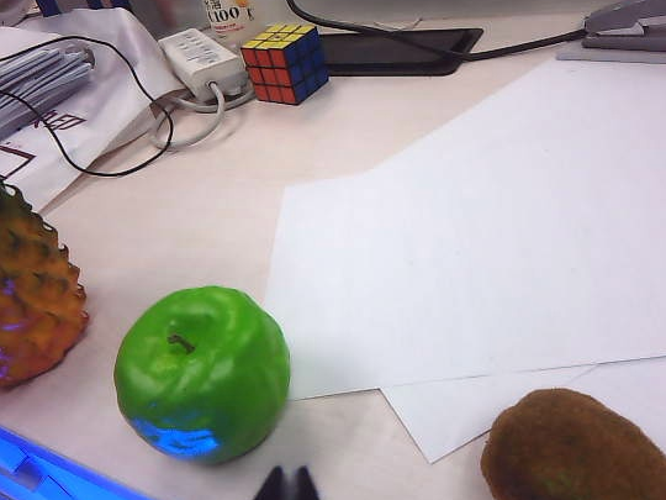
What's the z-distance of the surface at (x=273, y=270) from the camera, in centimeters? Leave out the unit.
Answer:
37.9
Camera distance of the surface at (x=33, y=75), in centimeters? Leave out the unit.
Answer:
60.3
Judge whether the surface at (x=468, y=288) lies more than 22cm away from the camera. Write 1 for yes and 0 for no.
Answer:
1
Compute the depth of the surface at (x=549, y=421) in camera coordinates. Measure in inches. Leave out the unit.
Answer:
7.9
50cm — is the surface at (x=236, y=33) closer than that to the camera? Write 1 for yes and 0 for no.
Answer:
0
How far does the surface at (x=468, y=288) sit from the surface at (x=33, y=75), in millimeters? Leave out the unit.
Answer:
525
